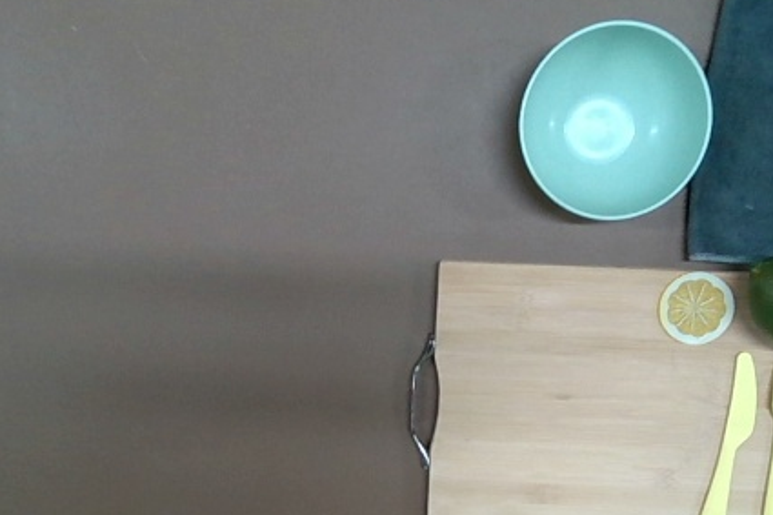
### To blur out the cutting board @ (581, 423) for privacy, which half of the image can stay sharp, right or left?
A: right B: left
B

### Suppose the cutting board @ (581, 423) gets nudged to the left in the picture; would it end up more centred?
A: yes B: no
A

